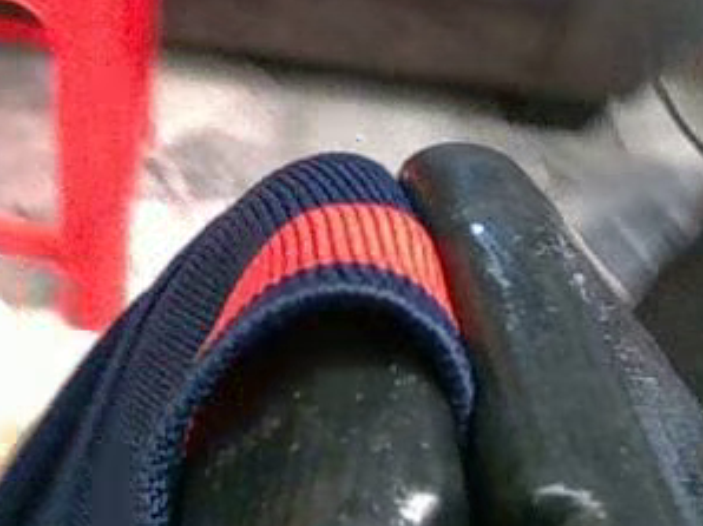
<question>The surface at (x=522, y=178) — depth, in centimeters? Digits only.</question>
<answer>8.8</answer>
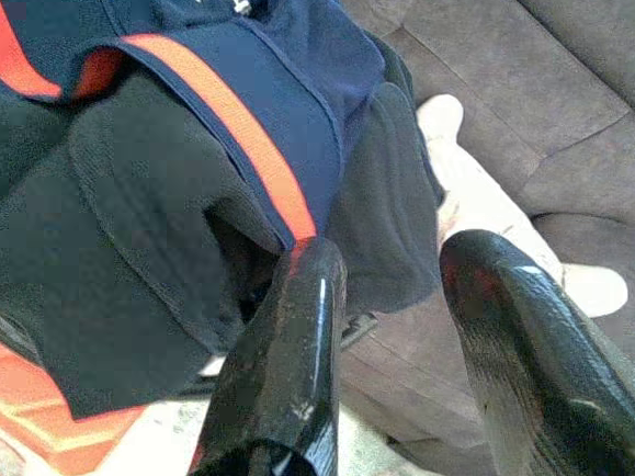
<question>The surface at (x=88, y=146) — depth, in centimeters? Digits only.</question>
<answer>10.4</answer>
